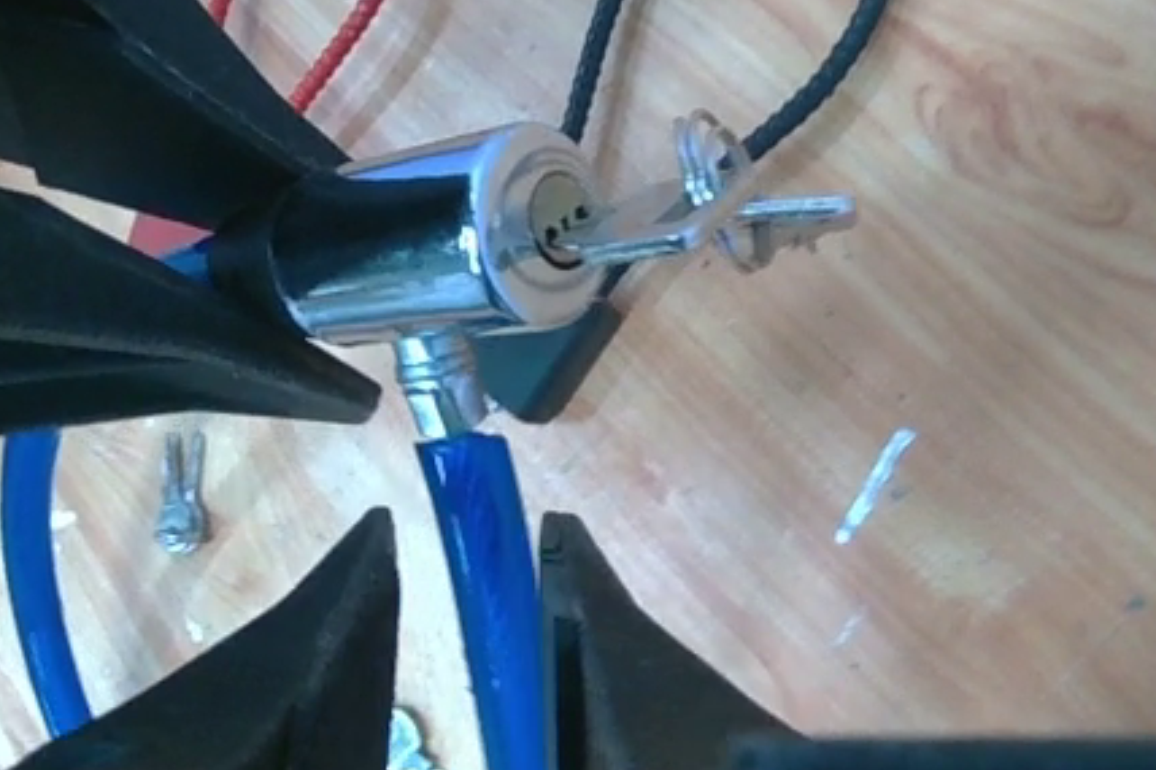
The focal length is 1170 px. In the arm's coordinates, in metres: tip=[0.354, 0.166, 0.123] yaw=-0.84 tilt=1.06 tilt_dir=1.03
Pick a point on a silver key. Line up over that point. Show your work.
Silver key: pixel (185, 449)
Where the gripper would land: (498, 540)
Gap right in the picture ≈ -0.160 m
Gap up in the picture ≈ 0.022 m
Picture right, in the arm's axes = (cos(yaw), sin(yaw)) = (cos(-0.84), sin(-0.84)) = (0.667, -0.745)
Picture up, in the arm's axes = (-sin(yaw), cos(yaw)) = (0.745, 0.667)
Move = gap right × picture right + gap up × picture up = -0.160 × (0.667, -0.745) + 0.022 × (0.745, 0.667) = (-0.090, 0.134) m
Target = tip + move = (0.354, 0.166) + (-0.090, 0.134) = (0.264, 0.300) m
Distance to move = √((-0.090)² + 0.134²) = 0.161 m
Lined up before the move (within 0.02 m)? 0.161 ≥ 0.02, so no
